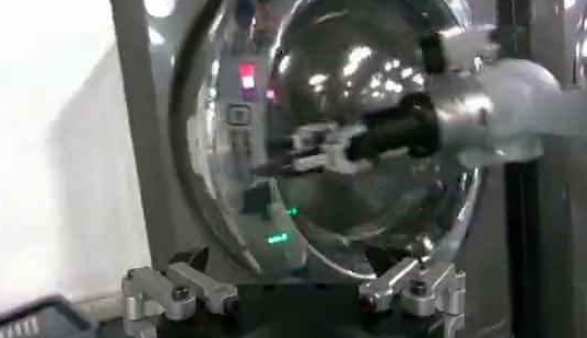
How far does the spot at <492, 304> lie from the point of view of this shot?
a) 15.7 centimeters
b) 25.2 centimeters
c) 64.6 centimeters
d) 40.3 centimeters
c
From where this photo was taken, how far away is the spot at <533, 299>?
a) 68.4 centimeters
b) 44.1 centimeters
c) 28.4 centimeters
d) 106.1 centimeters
a
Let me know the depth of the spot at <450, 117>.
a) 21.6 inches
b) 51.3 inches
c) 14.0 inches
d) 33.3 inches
c
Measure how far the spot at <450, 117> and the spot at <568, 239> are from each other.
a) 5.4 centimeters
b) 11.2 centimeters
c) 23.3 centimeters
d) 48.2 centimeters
d
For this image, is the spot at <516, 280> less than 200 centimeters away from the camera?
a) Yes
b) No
a
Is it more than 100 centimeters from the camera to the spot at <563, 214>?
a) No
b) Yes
a
